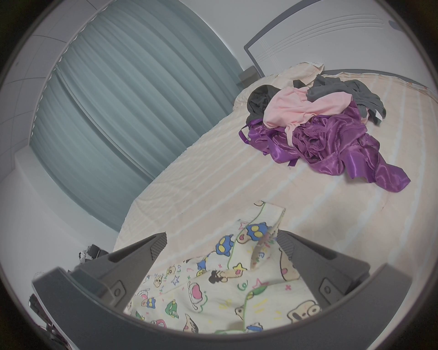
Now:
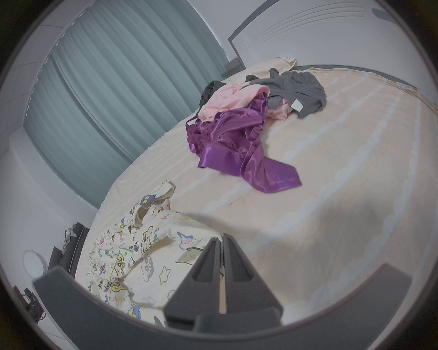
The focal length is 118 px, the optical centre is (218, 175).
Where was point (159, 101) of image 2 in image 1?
[178, 114]
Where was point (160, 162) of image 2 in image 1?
[213, 177]
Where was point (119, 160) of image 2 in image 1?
[136, 178]
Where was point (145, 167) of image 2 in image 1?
[184, 184]
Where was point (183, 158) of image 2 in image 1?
[262, 171]
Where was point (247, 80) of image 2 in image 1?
[298, 85]
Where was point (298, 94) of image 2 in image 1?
[372, 103]
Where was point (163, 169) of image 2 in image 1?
[229, 186]
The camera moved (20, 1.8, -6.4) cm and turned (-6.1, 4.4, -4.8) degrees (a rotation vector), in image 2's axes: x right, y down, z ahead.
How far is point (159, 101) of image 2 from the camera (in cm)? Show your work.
Match in image 1: (178, 114)
Lens distortion: too large to triangulate
Depth ~ 112.6 cm
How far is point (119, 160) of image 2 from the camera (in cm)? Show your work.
Match in image 1: (136, 178)
Lens distortion: too large to triangulate
Depth ~ 134.7 cm
